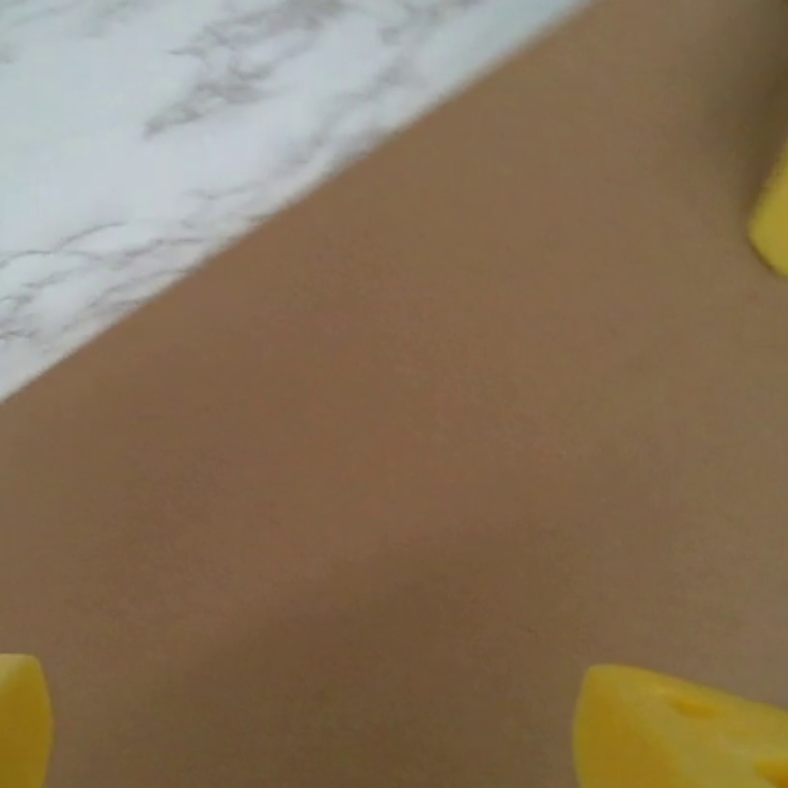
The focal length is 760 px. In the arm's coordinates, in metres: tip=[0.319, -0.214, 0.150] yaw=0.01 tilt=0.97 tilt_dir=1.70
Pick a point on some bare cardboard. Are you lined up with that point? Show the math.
Bare cardboard: pixel (388, 487)
Going straight down, the gripper lands at: (372, 754)
Offset right in the picture ≈ 0.005 m
Offset up in the picture ≈ 0.059 m
Picture right, in the arm's axes = (cos(yaw), sin(yaw)) = (cos(0.01), sin(0.01)) = (1.000, 0.010)
Picture up, in the arm's axes = (-sin(yaw), cos(yaw)) = (-0.010, 1.000)
Move = offset right × picture right + offset up × picture up = 0.005 × (1.000, 0.010) + 0.059 × (-0.010, 1.000) = (0.004, 0.059) m
Goal = tip + move = (0.319, -0.214) + (0.004, 0.059) = (0.323, -0.155) m
Length of the move = √(0.004² + 0.059²) = 0.059 m
Lined up (within 0.02 m)? 0.059 ≥ 0.02, so no
